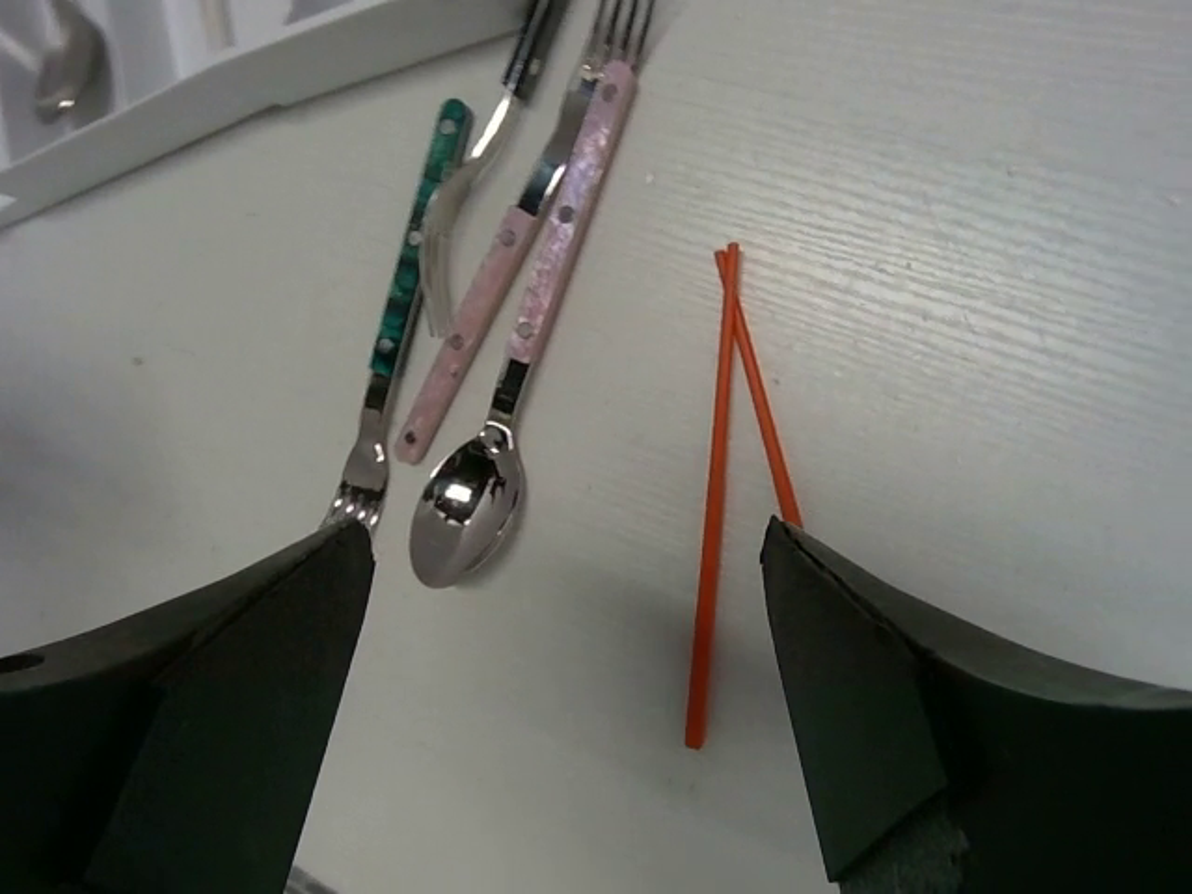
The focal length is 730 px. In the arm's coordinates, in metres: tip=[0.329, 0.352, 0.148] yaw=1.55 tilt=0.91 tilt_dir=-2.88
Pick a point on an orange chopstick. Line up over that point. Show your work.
Orange chopstick: pixel (717, 464)
Where the gripper would land: (700, 494)
Gap right in the image: about 0.008 m
Gap up in the image: about 0.011 m
Image right, in the arm's axes = (cos(yaw), sin(yaw)) = (cos(1.55), sin(1.55)) = (0.021, 1.000)
Image up, in the arm's axes = (-sin(yaw), cos(yaw)) = (-1.000, 0.021)
Move = gap right * image right + gap up * image up = 0.008 * (0.021, 1.000) + 0.011 * (-1.000, 0.021) = (-0.011, 0.008) m
Target = tip + move = (0.329, 0.352) + (-0.011, 0.008) = (0.318, 0.360) m
Length of the move = sqrt((-0.011)^2 + 0.008^2) = 0.014 m
Already lined up (within 0.02 m)? 0.014 < 0.02, so yes
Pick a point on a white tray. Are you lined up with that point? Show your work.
White tray: pixel (172, 88)
Where the gripper would land: (700, 494)
Gap right in the image: about -0.213 m
Gap up in the image: about 0.166 m
Image right, in the arm's axes = (cos(yaw), sin(yaw)) = (cos(1.55), sin(1.55)) = (0.021, 1.000)
Image up, in the arm's axes = (-sin(yaw), cos(yaw)) = (-1.000, 0.021)
Move = gap right * image right + gap up * image up = -0.213 * (0.021, 1.000) + 0.166 * (-1.000, 0.021) = (-0.170, -0.210) m
Target = tip + move = (0.329, 0.352) + (-0.170, -0.210) = (0.159, 0.142) m
Length of the move = sqrt((-0.170)^2 + (-0.210)^2) = 0.270 m
Lined up (within 0.02 m)? 0.270 >= 0.02, so no
